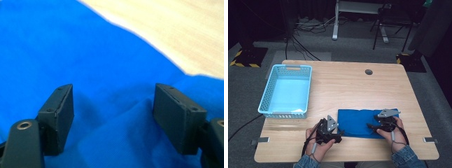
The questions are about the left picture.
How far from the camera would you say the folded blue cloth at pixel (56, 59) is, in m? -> 0.122 meters
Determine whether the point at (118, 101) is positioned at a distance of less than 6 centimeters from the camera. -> no
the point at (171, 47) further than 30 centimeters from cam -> no
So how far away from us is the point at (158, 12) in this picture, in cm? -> 17.5 centimeters
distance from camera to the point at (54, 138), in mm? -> 66 millimeters
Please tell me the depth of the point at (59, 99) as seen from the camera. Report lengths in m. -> 0.076 meters
